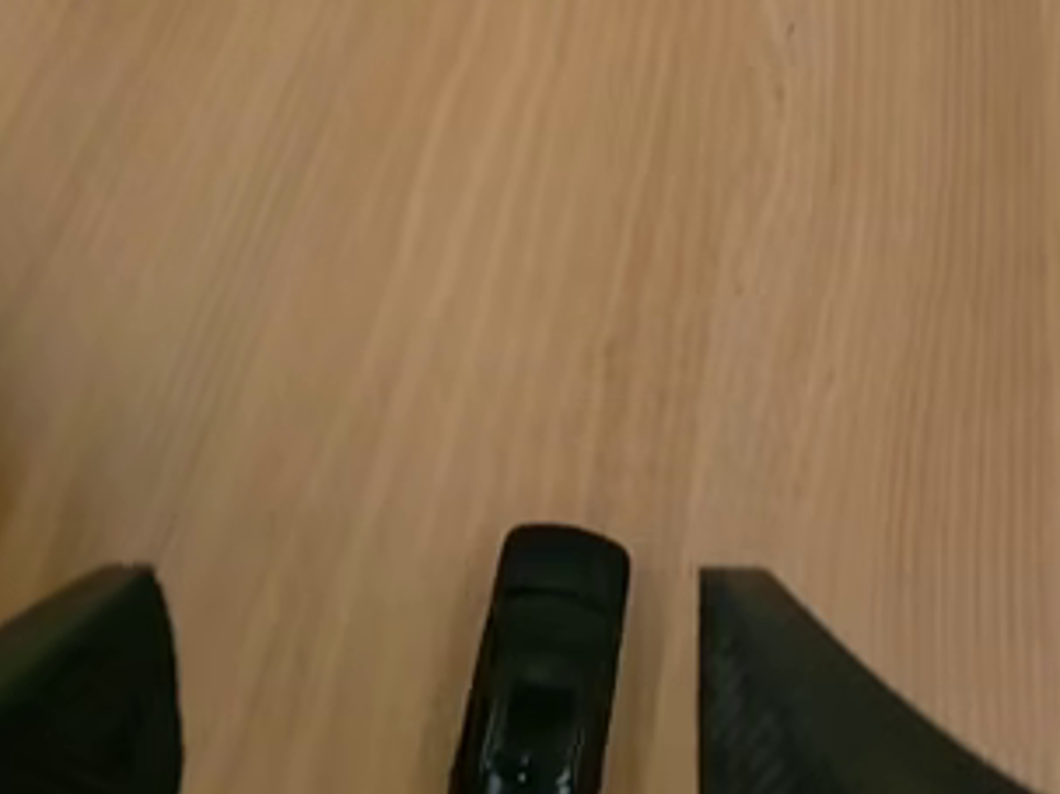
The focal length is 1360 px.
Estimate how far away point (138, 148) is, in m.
0.340
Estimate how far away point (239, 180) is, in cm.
33.8
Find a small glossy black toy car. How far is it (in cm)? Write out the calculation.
Position in the image: (536, 715)
Edge pixels: (474, 684), (611, 711)
Apparent size = √((611 - 474)² + (711 - 684)²) = 140 px
Real size ≈ 2.7 cm
Distance = focal length × real size / apparent size = 1360 × 2.7 / 140 = 26.2 cm
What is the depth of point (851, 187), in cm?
35.5
